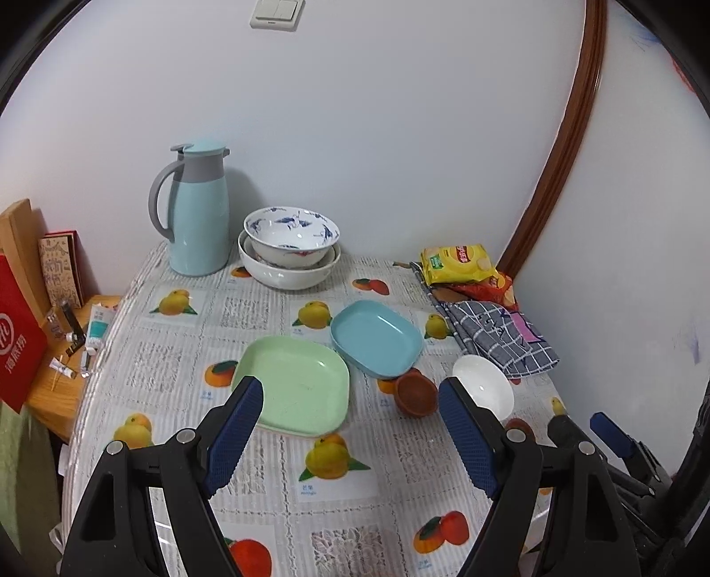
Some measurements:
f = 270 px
<question>Need the camera-distance difference: the surface at (139, 212) minus the surface at (495, 432).
A) 156 millimeters
B) 245 millimeters
C) 384 millimeters</question>
<answer>C) 384 millimeters</answer>
<question>Need the camera-distance difference: the surface at (327, 86) minus the surface at (173, 165).
A) 42 millimeters
B) 78 millimeters
C) 145 millimeters</question>
<answer>B) 78 millimeters</answer>
<question>Need the camera-distance difference: the surface at (542, 271) minus the surface at (291, 302).
A) 352 millimeters
B) 623 millimeters
C) 1101 millimeters
D) 199 millimeters</question>
<answer>D) 199 millimeters</answer>
<question>What's the depth of the surface at (427, 100) in this frame?
A) 752 millimeters
B) 444 millimeters</question>
<answer>B) 444 millimeters</answer>
<question>How far is the surface at (291, 302) to the surface at (427, 100)?
A) 2062 millimeters
B) 1029 millimeters
C) 513 millimeters
D) 4132 millimeters</question>
<answer>C) 513 millimeters</answer>
